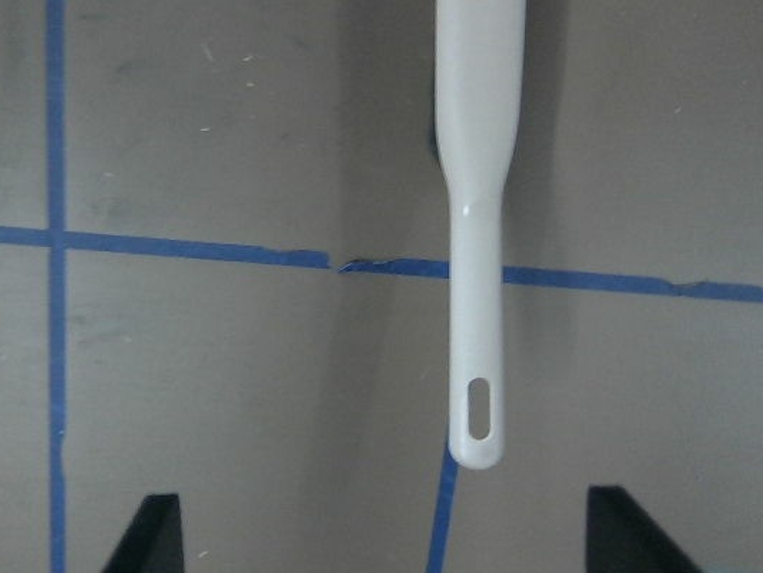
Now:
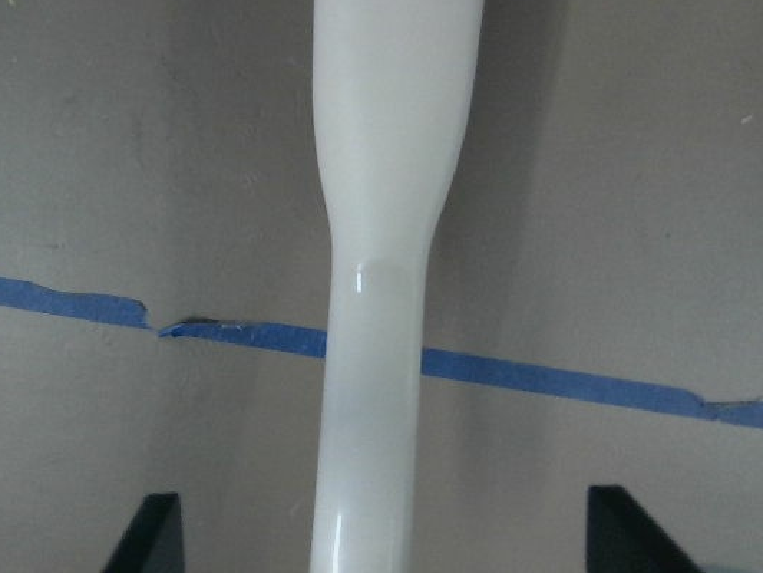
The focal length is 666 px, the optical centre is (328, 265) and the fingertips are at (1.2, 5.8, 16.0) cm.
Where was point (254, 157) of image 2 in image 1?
[390, 159]
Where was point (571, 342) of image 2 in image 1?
[586, 253]
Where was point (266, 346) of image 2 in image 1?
[401, 273]
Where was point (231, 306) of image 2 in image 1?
[380, 250]
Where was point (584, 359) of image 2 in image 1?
[596, 264]
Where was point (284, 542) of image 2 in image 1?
[416, 399]
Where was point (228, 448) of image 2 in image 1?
[380, 340]
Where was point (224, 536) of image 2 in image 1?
[378, 398]
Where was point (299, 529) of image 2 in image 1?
[426, 389]
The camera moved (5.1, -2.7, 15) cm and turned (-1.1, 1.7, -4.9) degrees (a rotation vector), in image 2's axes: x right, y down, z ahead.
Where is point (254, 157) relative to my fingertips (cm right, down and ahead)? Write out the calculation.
Match in image 1: (390, 159)
Lens distortion: small
Corrected for the turn = (390, 159) rotated by (1.1, -1.7, 4.9) degrees = (380, 151)
Parallax in x = 380 - 254 = 126 px
Pixels from centre = 380 - 328 = 52 px
Depth = (focal length * move right - pixels from centre * move ahead) / parallax = (666 * 5.1 - 52 * 15) / 126 = (3396.6 - 780) / 126 = 2616.6 / 126 = 20.8 cm
Right of the camera = (x - centre x) * depth / focal length = (254 - 328) * 20.8 / 666 = -2.3 cm
Down from the camera = (y - centre y) * depth / focal length = (157 - 265) * 20.8 / 666 = -3.4 cm
From the fingertips = (right, down, depth) - fingertips = (-2.3, -3.4, 20.8) - (1.2, 5.8, 16.0) = (-3.5, -9.2, 4.8) cm
Would the fingertips close on that exact spot? no
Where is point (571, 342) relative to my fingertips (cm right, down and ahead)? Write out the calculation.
Match in image 1: (586, 253)
Lens distortion: small
Corrected for the turn = (586, 253) rotated by (1.1, -1.7, 4.9) degrees = (564, 261)
Parallax in y = 261 - 342 = -81 px
Pixels from centre = 261 - 265 = -4 px
Depth = (focal length * move down - pixels from centre * move ahead) / parallax = (666 * (-2.7) - (-4) * 15) / (-81) = (-1798.2 - (-60)) / (-81) = -1738.2 / (-81) = 21.5 cm
Right of the camera = (x - centre x) * depth / focal length = (571 - 328) * 21.5 / 666 = 7.8 cm
Down from the camera = (y - centre y) * depth / focal length = (342 - 265) * 21.5 / 666 = 2.5 cm
From the fingertips = (right, down, depth) - fingertips = (7.8, 2.5, 21.5) - (1.2, 5.8, 16.0) = (6.6, -3.3, 5.5) cm
Would the fingertips close on that exact spot? no
